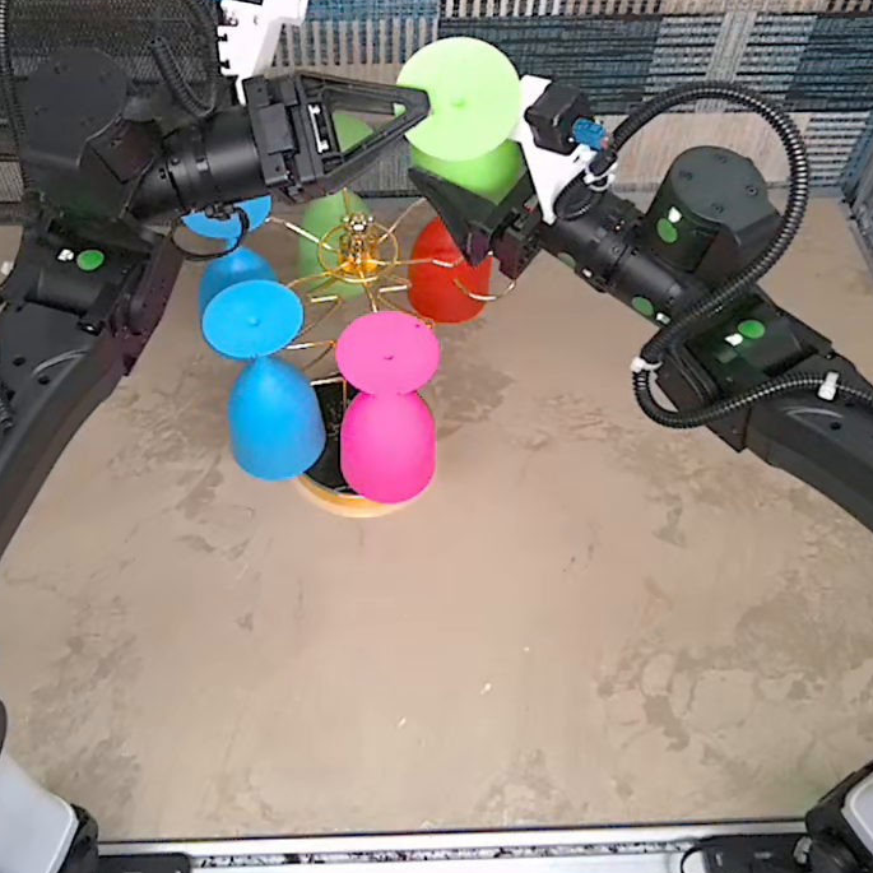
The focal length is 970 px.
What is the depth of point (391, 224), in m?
0.810
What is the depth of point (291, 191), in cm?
57.0
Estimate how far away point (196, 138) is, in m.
0.562
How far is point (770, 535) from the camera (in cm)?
94.5
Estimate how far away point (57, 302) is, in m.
0.532
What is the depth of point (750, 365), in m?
0.567
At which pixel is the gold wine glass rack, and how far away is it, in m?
(352, 278), 0.777 m
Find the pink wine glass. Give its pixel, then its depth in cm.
(388, 354), 71.0 cm
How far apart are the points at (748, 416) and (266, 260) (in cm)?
45.1
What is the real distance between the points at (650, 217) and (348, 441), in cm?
33.3
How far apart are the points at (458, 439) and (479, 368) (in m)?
0.090
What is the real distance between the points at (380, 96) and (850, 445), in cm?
32.2
